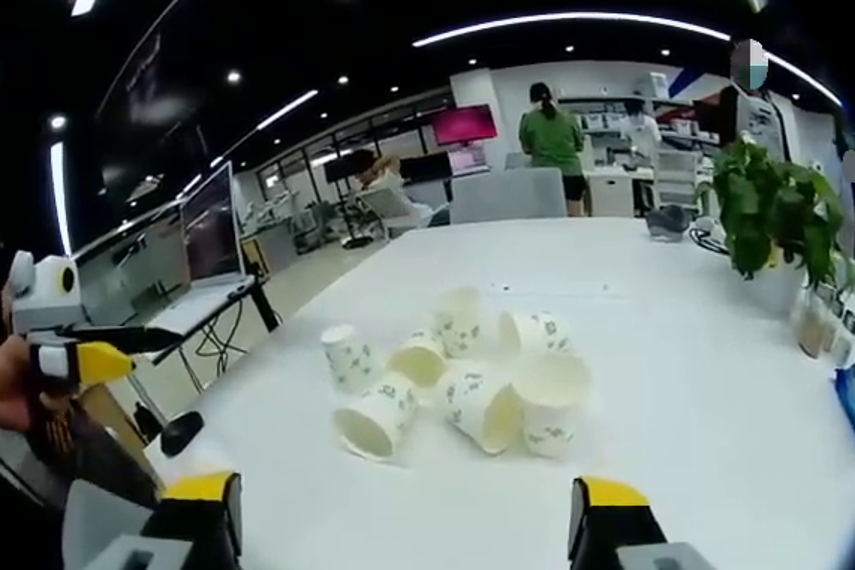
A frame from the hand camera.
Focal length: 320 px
**In the picture, if the dark computer mouse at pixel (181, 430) slid a little to the right, would the sideways gap between the dark computer mouse and the cup widen?**
No

**If a spotlight sweeping sideways lit the cup first and then the dark computer mouse, which way was it moving, right or left?**
Left

